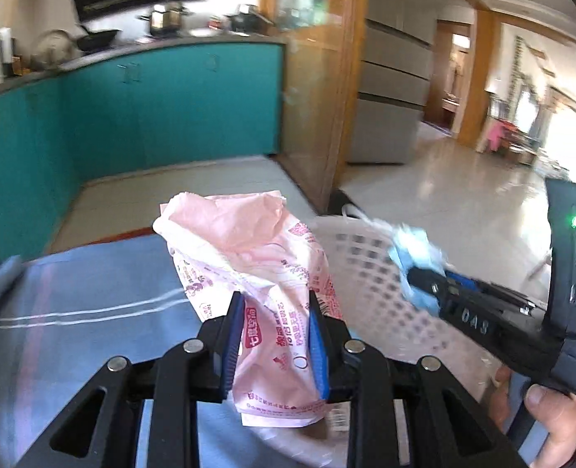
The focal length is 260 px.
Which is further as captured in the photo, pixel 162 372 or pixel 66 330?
pixel 66 330

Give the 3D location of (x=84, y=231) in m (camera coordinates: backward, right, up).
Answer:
(-0.915, -0.951, 0.012)

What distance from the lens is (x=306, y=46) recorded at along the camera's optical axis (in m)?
0.99

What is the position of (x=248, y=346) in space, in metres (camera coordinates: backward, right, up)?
(-0.105, -0.017, -0.050)

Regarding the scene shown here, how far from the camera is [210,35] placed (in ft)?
3.27

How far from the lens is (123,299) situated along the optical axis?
0.780 feet

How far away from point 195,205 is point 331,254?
232mm

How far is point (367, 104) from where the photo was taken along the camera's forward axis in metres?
1.37

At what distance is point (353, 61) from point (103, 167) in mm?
1428

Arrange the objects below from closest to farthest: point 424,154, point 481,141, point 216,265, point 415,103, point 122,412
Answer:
point 122,412 → point 216,265 → point 415,103 → point 424,154 → point 481,141

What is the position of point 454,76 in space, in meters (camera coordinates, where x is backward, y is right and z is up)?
(-3.380, 3.230, 2.972)

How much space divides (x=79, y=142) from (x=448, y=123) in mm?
5150

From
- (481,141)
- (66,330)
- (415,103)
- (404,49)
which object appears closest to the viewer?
(66,330)

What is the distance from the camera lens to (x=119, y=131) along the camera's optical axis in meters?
1.11

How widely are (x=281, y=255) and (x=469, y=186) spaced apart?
92.39 inches

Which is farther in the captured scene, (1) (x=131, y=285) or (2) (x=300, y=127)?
(2) (x=300, y=127)

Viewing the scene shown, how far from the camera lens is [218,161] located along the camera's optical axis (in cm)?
149.6

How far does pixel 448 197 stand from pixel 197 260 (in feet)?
6.19

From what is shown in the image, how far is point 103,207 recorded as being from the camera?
107.1 cm

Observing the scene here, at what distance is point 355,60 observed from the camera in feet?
2.60

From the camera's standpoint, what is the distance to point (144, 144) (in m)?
1.23

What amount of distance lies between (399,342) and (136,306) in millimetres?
335
